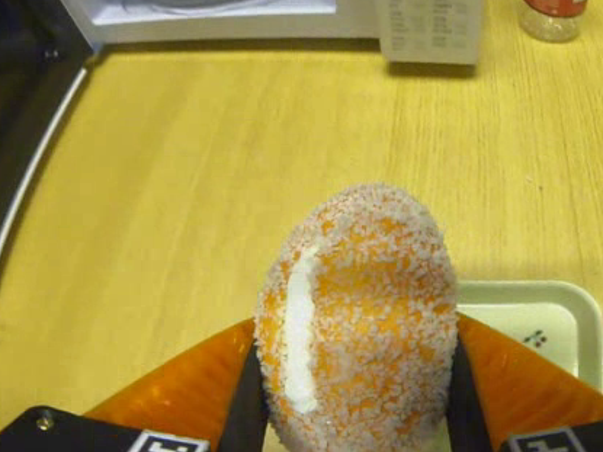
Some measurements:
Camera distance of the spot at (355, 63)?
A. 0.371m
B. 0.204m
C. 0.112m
A
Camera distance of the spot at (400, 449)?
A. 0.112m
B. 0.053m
A
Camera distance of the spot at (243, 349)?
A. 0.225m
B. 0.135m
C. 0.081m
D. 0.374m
B
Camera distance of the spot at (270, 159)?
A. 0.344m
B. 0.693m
A
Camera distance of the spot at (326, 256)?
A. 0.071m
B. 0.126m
B
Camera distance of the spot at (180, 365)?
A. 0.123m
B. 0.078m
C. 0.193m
A
